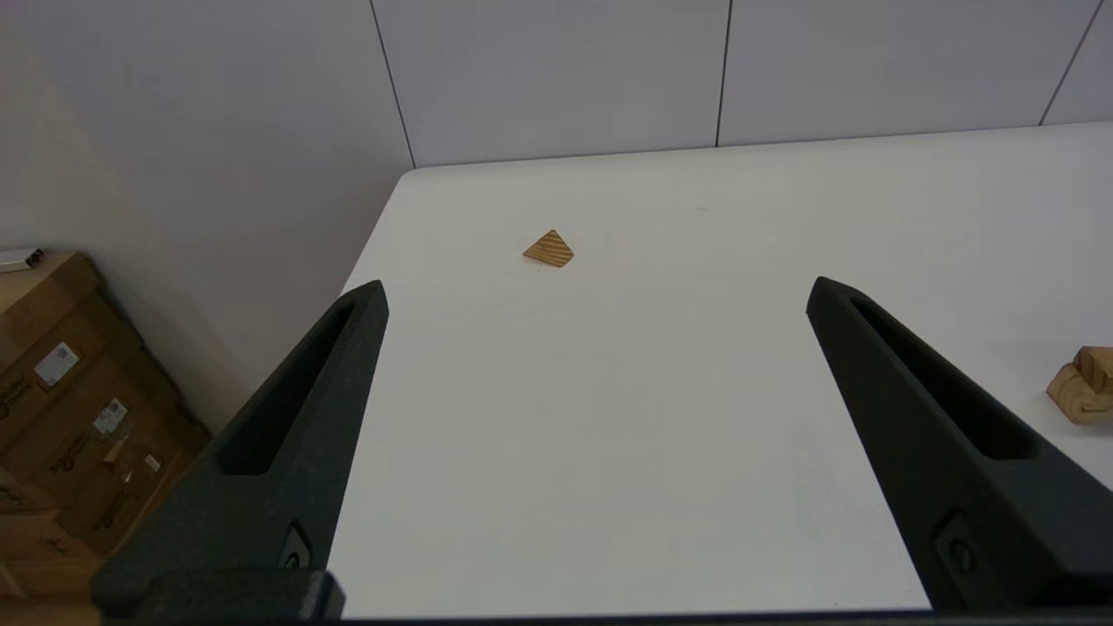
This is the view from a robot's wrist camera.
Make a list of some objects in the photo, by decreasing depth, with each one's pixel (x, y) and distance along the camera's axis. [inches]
brown cardboard box: [67, 576]; 40.0 in
brown cardboard box: [47, 369]; 33.6 in
brown cardboard box: [32, 302]; 32.4 in
wooden triangle: [550, 249]; 22.4 in
wooden block: [1075, 396]; 14.4 in

